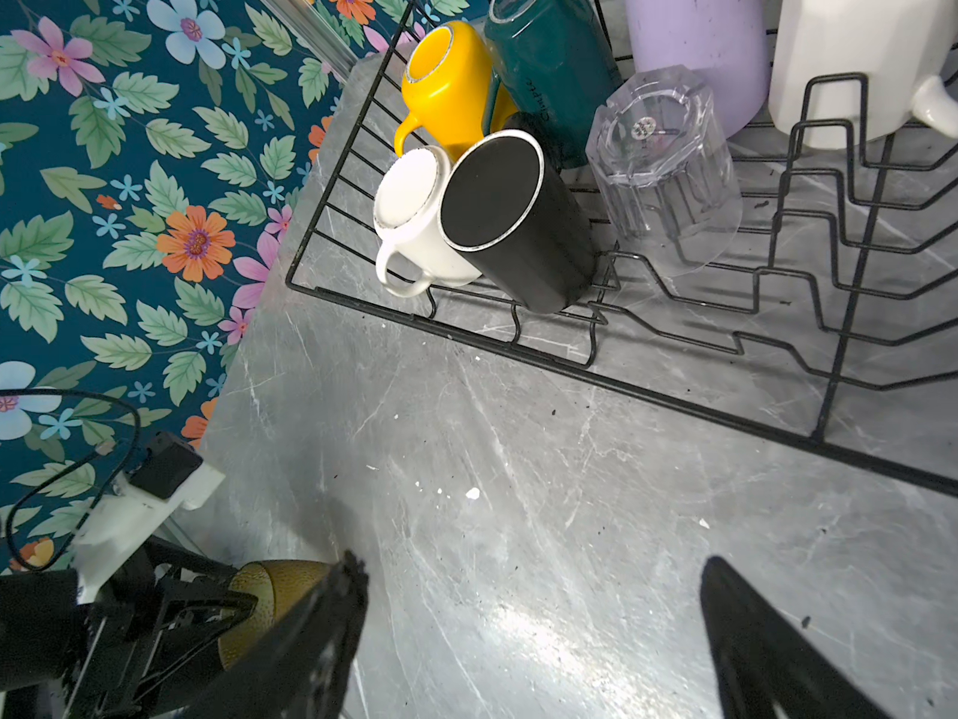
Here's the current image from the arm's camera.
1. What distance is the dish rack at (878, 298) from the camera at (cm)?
24
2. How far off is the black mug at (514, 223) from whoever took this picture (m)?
0.23
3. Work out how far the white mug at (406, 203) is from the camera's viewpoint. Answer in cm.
31
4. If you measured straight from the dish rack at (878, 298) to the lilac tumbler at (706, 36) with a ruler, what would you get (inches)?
7
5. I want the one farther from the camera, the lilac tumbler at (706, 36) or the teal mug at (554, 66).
teal mug
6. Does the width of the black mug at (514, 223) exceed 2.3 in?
yes
